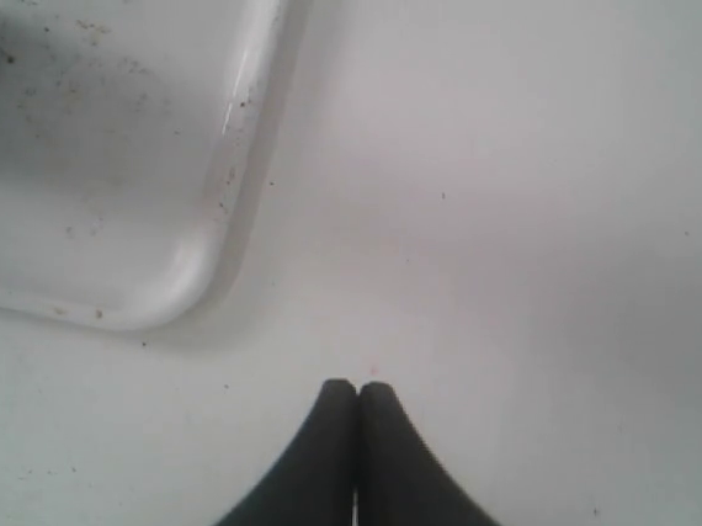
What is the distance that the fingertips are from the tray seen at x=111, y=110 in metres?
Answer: 0.187 meters
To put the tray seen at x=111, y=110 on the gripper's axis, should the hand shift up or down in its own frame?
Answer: up
